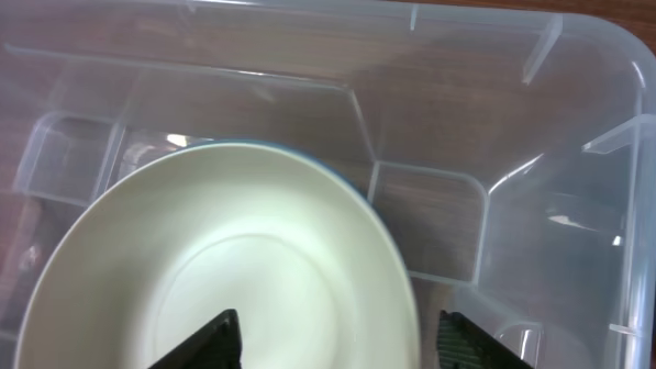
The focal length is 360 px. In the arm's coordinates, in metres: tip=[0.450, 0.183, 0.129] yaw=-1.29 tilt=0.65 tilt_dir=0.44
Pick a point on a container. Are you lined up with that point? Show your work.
Container: at (485, 113)
Where the gripper would land if lowered straight down: (369, 300)
Error right in the picture ~ 0.054 m
Error up in the picture ~ 0.084 m
Picture right, in the arm's axes = (cos(yaw), sin(yaw)) = (cos(-1.29), sin(-1.29)) = (0.277, -0.961)
Picture up, in the arm's axes = (-sin(yaw), cos(yaw)) = (0.961, 0.277)
Move = error right * picture right + error up * picture up = 0.054 * (0.277, -0.961) + 0.084 * (0.961, 0.277) = (0.096, -0.029) m
Target = tip + move = (0.450, 0.183) + (0.096, -0.029) = (0.546, 0.154) m
Length of the move = sqrt(0.096**2 + (-0.029)**2) = 0.100 m
Lined up (within 0.02 m)? 0.100 >= 0.02, so no
